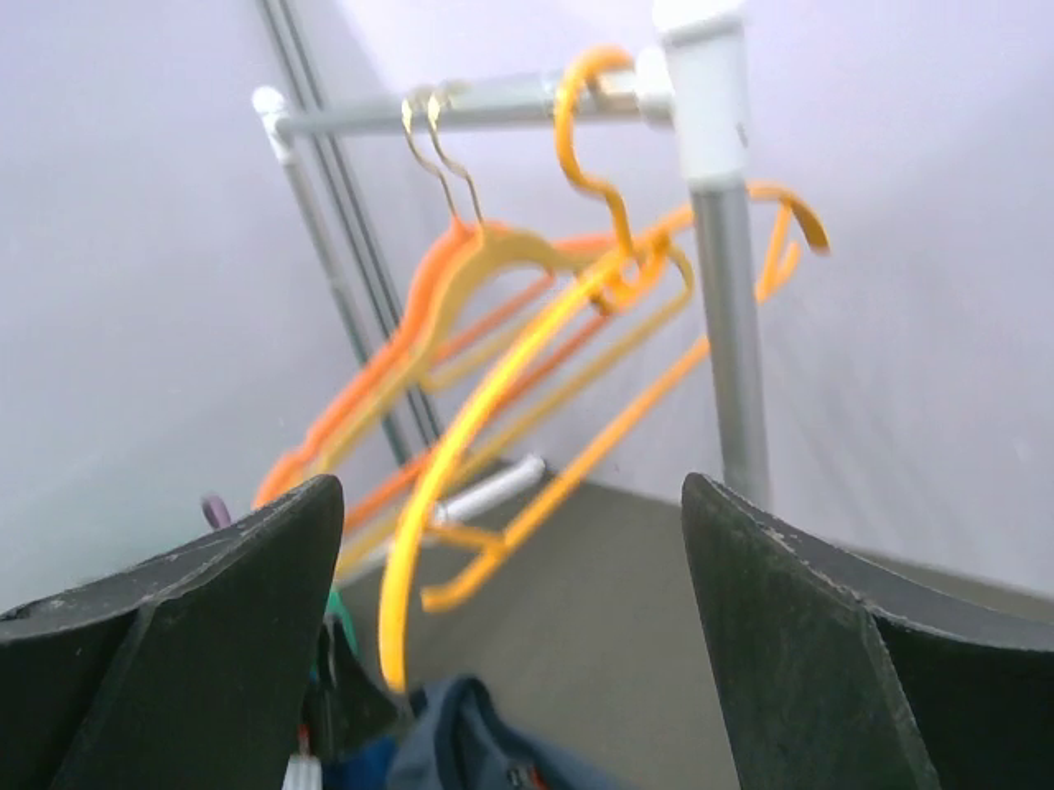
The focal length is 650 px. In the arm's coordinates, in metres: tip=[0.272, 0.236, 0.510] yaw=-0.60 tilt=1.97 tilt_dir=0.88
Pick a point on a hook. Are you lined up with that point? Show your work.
Hook: pixel (440, 97)
Where the gripper would land if lowered straight down: below the picture
Error right in the picture ≈ -0.024 m
Error up in the picture ≈ 0.253 m
Picture right, in the arm's axes = (cos(yaw), sin(yaw)) = (cos(-0.60), sin(-0.60)) = (0.825, -0.565)
Picture up, in the arm's axes = (-sin(yaw), cos(yaw)) = (0.565, 0.825)
Move = error right × picture right + error up × picture up = -0.024 × (0.825, -0.565) + 0.253 × (0.565, 0.825) = (0.123, 0.222) m
Target = tip + move = (0.272, 0.236) + (0.123, 0.222) = (0.395, 0.458) m
Distance to move = √(0.123² + 0.222²) = 0.254 m
Lined up (within 0.02 m)? 0.254 ≥ 0.02, so no
